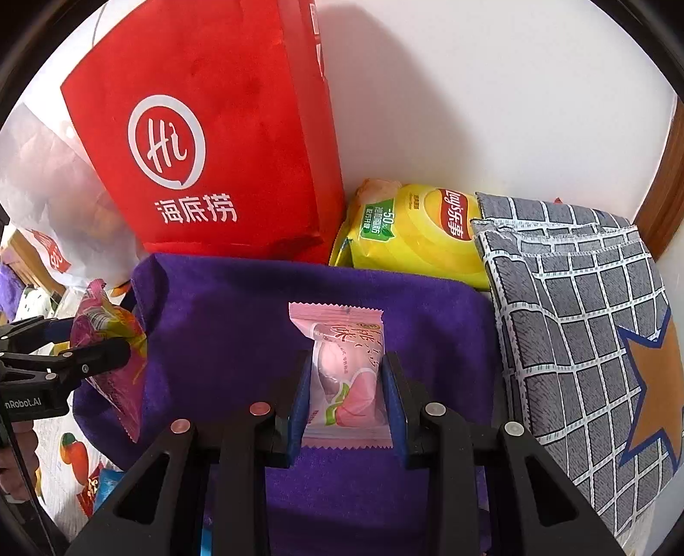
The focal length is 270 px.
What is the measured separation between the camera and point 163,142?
0.144 m

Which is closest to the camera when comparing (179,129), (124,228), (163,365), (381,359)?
(381,359)

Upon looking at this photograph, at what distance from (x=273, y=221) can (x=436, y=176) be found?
0.181 meters

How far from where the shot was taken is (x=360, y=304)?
0.690 feet

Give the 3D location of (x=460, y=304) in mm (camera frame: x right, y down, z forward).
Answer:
(87, 19, 180)

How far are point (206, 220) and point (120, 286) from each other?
21.3 cm

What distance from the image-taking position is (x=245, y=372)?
19.1 centimetres

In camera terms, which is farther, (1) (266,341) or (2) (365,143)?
(2) (365,143)

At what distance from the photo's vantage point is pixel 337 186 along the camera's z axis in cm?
24.7

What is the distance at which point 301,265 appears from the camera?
8.36 inches

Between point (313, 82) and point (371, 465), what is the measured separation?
253 mm

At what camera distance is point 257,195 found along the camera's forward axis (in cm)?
17.5

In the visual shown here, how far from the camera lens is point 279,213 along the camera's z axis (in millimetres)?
186

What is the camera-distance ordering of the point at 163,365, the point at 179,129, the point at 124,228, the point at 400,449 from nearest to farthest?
the point at 400,449, the point at 179,129, the point at 163,365, the point at 124,228

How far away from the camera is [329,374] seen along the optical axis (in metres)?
0.099

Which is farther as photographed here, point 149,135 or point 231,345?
point 231,345

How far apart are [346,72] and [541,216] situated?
0.743 ft

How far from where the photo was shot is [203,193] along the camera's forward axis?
17.9 cm

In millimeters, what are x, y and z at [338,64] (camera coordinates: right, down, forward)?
(-4, -196, 185)

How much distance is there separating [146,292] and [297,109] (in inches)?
9.33

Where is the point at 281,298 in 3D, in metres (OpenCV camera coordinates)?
(-0.052, 0.018, 0.226)

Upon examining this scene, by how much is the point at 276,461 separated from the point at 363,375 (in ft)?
0.158

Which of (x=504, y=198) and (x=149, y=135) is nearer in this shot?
(x=149, y=135)
